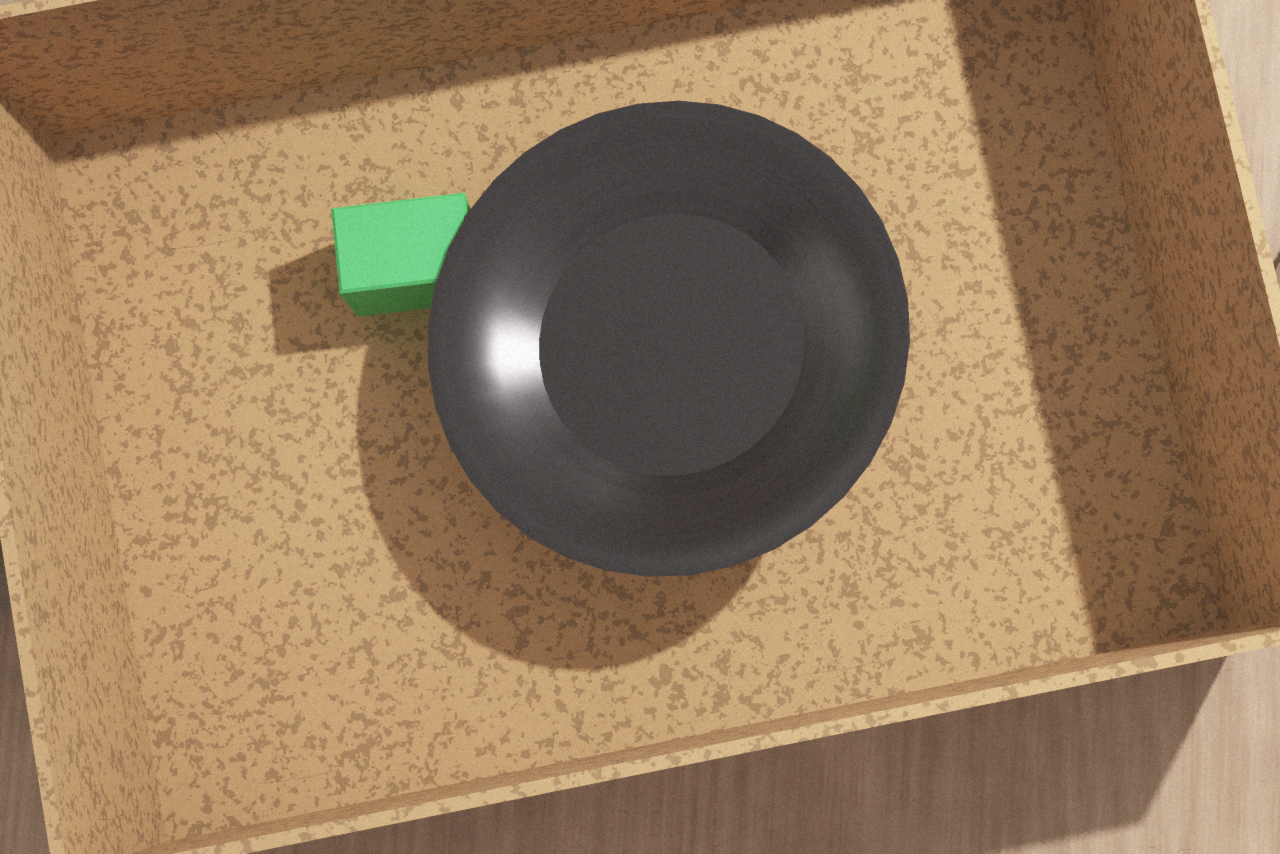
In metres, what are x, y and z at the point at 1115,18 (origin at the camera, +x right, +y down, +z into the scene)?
(0.162, -0.139, 0.668)

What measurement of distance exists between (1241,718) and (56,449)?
410 millimetres

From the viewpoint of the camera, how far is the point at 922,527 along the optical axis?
0.684 metres

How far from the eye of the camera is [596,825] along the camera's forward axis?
2.210ft

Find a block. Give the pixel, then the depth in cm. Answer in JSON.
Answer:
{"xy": [394, 251], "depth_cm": 65.2}

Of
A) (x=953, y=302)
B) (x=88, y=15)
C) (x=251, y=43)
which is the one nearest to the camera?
(x=88, y=15)

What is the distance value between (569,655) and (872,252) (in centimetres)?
17.5

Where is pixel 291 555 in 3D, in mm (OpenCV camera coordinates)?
(-121, 45, 683)

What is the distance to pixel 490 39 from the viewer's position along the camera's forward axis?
2.264ft

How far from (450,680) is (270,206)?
0.180 meters

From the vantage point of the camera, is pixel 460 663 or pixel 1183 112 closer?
pixel 1183 112

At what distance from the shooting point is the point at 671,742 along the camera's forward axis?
2.128 feet

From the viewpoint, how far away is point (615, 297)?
25.71 inches

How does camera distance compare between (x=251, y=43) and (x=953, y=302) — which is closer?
(x=251, y=43)

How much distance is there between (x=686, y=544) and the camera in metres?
0.624

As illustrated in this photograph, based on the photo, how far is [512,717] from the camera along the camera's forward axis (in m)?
0.675

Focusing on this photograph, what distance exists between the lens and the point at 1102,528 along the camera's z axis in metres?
0.684

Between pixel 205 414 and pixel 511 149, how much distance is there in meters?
0.143
